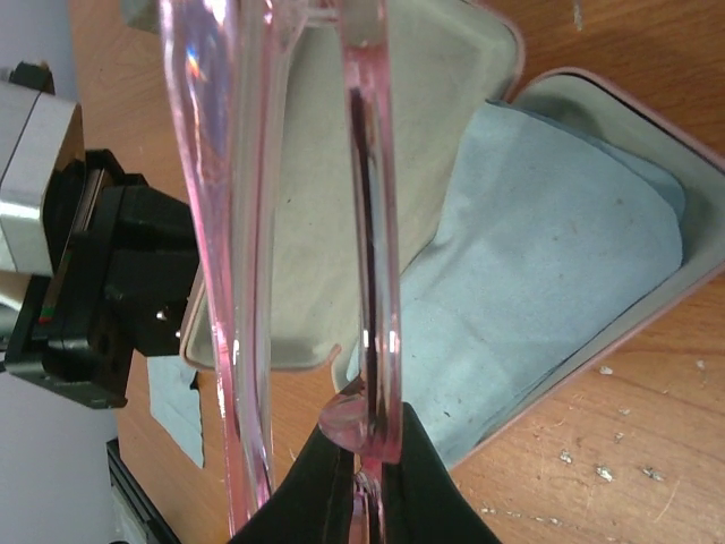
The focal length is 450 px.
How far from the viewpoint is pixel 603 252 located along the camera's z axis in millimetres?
125

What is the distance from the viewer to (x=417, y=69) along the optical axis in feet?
0.471

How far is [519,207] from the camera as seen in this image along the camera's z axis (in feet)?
0.454

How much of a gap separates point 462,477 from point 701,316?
0.109m

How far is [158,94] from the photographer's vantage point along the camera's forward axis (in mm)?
367

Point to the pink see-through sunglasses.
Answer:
(372, 227)

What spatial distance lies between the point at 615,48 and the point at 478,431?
0.433 ft

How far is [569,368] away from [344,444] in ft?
0.309

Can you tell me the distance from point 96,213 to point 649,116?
195 mm

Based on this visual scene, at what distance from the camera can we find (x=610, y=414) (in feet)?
0.443

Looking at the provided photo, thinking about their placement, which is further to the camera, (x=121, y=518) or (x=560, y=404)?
(x=121, y=518)

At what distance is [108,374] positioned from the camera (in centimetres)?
17.9

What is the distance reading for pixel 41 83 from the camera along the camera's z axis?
0.131 m

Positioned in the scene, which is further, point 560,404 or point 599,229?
point 560,404

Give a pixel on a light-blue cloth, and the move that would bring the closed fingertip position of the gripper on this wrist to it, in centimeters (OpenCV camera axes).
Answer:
[544,261], offset (5.5, -3.5, 4.0)

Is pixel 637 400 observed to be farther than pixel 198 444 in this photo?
No

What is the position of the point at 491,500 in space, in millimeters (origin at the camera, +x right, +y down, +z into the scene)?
(50, 90, 172)

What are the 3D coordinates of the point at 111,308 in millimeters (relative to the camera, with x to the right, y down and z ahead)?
(-96, 15, 168)

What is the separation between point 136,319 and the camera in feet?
0.581
